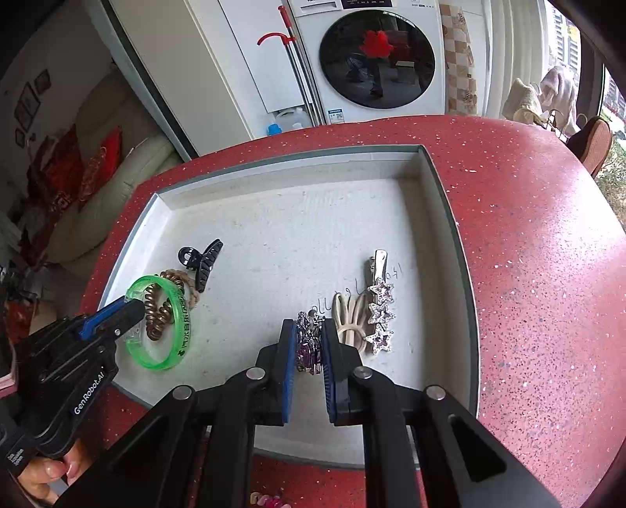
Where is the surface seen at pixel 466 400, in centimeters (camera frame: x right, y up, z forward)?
(7.2, -6.0, 7.8)

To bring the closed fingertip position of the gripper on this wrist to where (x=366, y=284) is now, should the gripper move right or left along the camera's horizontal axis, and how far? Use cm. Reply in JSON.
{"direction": "right", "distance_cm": 3.6}

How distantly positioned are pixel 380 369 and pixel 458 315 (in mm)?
51

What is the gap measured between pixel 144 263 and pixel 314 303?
201mm

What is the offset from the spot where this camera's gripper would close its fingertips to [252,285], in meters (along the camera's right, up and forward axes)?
(-0.040, 0.023, 0.041)

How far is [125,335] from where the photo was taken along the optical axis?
157mm

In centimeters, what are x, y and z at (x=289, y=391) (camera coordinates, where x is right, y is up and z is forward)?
(-0.6, -4.3, 7.6)

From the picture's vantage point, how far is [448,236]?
0.124 meters

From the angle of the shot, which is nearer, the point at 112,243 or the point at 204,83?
the point at 112,243

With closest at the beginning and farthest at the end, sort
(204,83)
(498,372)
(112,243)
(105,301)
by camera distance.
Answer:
(498,372) → (105,301) → (112,243) → (204,83)

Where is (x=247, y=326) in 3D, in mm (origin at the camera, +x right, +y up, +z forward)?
(-39, -40, 154)

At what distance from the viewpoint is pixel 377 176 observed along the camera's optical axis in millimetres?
191

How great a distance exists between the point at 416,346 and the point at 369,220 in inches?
3.80

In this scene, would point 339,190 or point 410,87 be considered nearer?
point 339,190

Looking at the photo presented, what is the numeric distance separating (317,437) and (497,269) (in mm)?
158

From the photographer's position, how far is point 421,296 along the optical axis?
0.134 m

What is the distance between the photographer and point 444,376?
106mm

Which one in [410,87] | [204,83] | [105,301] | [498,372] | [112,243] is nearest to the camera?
[498,372]

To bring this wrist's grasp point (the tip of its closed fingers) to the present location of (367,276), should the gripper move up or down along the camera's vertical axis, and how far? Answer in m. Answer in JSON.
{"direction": "up", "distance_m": 0.031}

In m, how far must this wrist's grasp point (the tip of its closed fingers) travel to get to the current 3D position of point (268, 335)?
0.031

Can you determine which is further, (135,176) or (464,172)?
(135,176)

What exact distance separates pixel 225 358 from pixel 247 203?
0.144 metres

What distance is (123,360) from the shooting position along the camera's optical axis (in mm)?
168

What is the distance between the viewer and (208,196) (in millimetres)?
237

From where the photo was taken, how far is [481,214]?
15.3 cm

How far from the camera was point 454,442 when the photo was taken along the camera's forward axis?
0.042 metres

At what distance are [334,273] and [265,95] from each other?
3.675 feet
